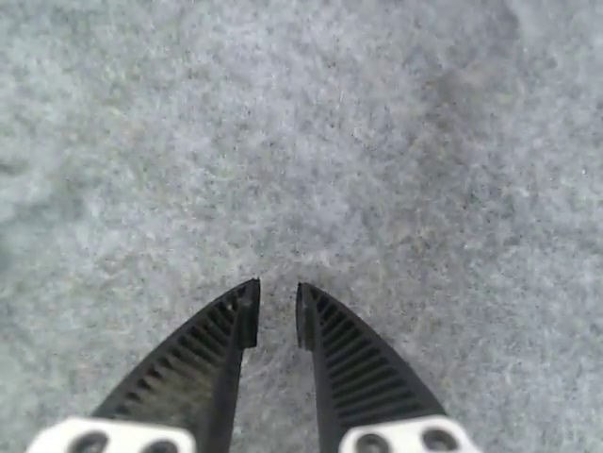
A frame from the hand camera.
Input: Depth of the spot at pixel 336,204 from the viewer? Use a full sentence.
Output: Along the camera's viewing axis, the spot at pixel 336,204 is 139mm out.
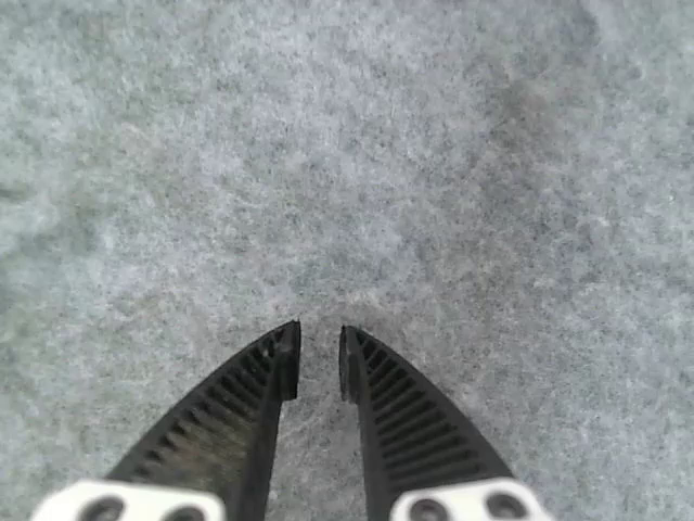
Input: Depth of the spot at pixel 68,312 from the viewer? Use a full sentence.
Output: Along the camera's viewing axis, the spot at pixel 68,312 is 126mm out.
